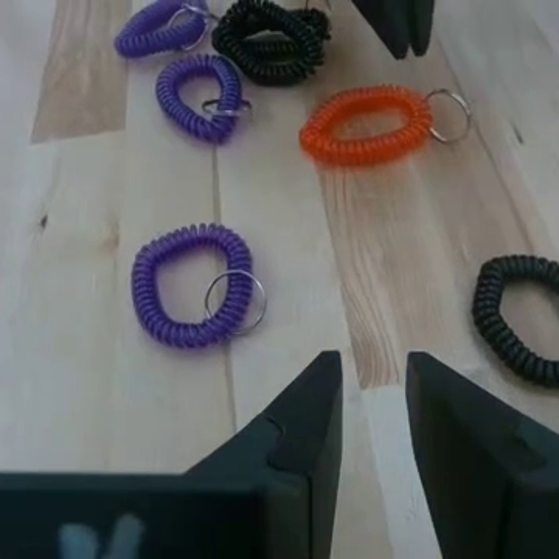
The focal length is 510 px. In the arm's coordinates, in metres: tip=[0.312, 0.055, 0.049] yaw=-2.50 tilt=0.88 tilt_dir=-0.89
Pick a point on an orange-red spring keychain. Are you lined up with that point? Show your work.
Orange-red spring keychain: at (353, 152)
Going straight down, the gripper lands at: (368, 436)
Gap right in the image ~ -0.003 m
Gap up in the image ~ 0.120 m
Image right, in the arm's axes = (cos(yaw), sin(yaw)) = (cos(-2.50), sin(-2.50)) = (-0.801, -0.598)
Image up, in the arm's axes = (-sin(yaw), cos(yaw)) = (0.598, -0.801)
Move = gap right * image right + gap up * image up = -0.003 * (-0.801, -0.598) + 0.120 * (0.598, -0.801) = (0.074, -0.094) m
New position = tip + move = (0.312, 0.055) + (0.074, -0.094) = (0.386, -0.039) m
Distance to move = sqrt(0.074**2 + (-0.094)**2) = 0.120 m
Lined up (within 0.02 m)? 0.120 >= 0.02, so no
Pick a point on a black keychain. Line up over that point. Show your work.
Black keychain: at (550, 373)
Going straight down, the gripper lands at: (368, 436)
Gap right in the image ~ 0.061 m
Gap up in the image ~ 0.018 m
Image right, in the arm's axes = (cos(yaw), sin(yaw)) = (cos(-2.50), sin(-2.50)) = (-0.801, -0.598)
Image up, in the arm's axes = (-sin(yaw), cos(yaw)) = (0.598, -0.801)
Move = gap right * image right + gap up * image up = 0.061 * (-0.801, -0.598) + 0.018 * (0.598, -0.801) = (-0.038, -0.051) m
New position = tip + move = (0.312, 0.055) + (-0.038, -0.051) = (0.274, 0.004) m
Distance to move = sqrt((-0.038)**2 + (-0.051)**2) = 0.064 m
Already lined up (within 0.02 m)? 0.064 >= 0.02, so no
